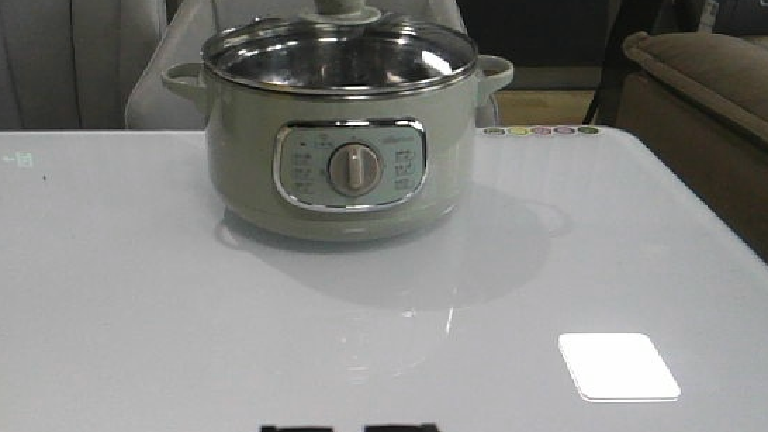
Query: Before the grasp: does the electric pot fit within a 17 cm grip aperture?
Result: No.
